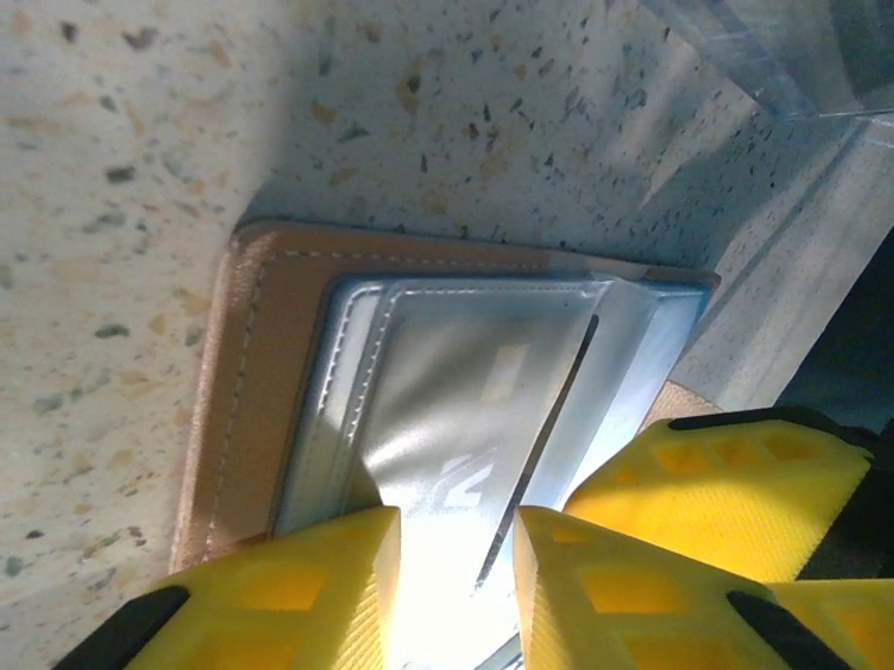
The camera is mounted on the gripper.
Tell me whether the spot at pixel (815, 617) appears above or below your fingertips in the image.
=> The spot at pixel (815, 617) appears below the fingertips in the image.
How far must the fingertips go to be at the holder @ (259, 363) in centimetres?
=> Around 4.7 centimetres, I'd say.
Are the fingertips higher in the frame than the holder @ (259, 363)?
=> No.
